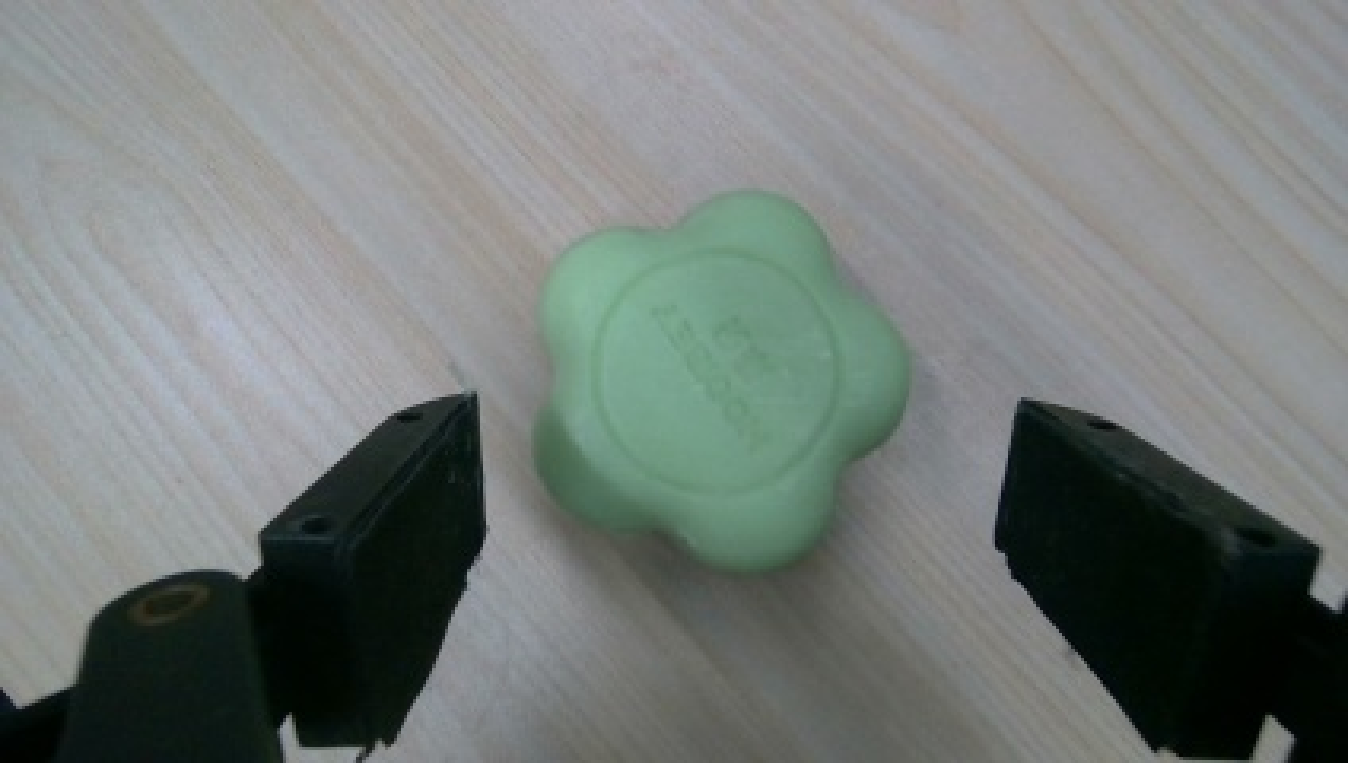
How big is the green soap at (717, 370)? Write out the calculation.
True span ≈ 6.1 cm
Edge pixels: (540, 308), (888, 431)
Span in the image = √((888 − 540)² + (431 − 308)²) = 369 px
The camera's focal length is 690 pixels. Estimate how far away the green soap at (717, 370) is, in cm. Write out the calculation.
Depth = focal length × true span / span in the image = 690 × 6.1 / 369 = 11.4 cm
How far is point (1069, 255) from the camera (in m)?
0.150
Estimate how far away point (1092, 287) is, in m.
0.150
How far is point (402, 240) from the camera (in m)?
0.147
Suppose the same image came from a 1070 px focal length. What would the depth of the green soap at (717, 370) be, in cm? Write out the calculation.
Depth = focal length × true span / span in the image = 1070 × 6.1 / 369 = 17.7 cm
